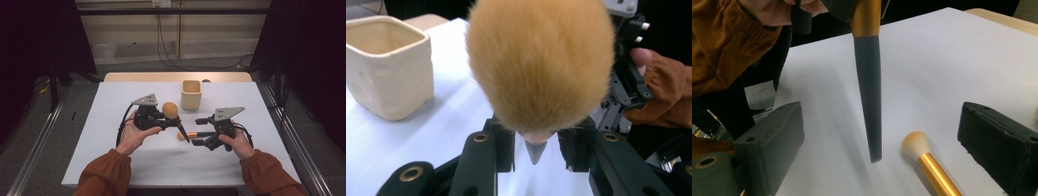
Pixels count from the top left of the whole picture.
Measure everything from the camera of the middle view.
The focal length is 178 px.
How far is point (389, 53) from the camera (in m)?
0.184
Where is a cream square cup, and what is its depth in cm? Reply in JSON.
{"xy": [387, 64], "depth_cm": 18.6}
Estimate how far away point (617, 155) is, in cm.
6.1
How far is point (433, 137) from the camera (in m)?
0.246
